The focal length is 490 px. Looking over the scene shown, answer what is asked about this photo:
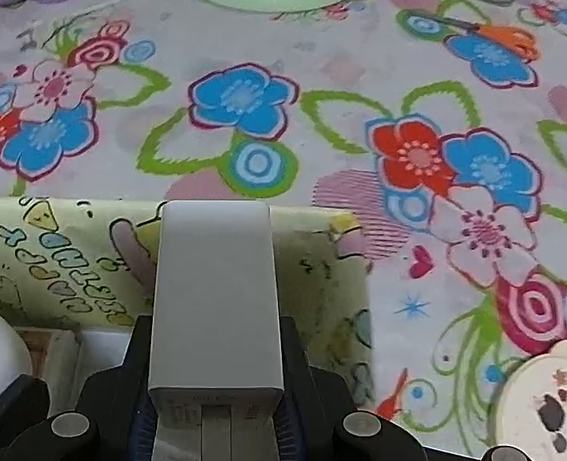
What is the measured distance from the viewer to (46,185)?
0.278 metres

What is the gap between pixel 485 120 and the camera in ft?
1.062

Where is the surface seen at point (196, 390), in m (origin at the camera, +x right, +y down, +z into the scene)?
(-0.016, 0.030, 0.088)

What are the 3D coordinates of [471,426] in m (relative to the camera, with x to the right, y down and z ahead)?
(0.091, 0.092, 0.205)

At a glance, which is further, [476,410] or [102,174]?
[102,174]

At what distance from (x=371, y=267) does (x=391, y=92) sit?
0.487 feet

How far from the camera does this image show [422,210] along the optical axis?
27.6 cm

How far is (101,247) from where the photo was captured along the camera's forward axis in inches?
6.25

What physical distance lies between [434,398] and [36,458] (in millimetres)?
191

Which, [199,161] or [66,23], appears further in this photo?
[66,23]

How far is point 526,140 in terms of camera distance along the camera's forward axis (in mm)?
315

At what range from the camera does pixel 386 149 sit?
11.94 inches

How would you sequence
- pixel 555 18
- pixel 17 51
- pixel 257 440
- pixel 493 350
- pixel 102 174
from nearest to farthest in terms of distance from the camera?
pixel 257 440, pixel 493 350, pixel 102 174, pixel 17 51, pixel 555 18

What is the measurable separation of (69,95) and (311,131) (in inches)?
7.12

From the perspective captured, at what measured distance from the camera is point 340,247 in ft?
0.484

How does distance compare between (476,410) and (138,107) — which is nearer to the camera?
(476,410)

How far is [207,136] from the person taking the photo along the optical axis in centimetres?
30.4

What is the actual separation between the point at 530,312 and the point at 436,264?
0.060 metres

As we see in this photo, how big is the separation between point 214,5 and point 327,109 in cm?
17.2

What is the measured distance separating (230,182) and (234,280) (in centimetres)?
18.6

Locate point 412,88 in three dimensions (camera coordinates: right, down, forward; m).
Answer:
(0.097, -0.103, 0.341)

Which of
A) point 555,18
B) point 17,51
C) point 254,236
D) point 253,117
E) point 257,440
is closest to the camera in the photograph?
point 254,236

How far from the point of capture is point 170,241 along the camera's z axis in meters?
0.104
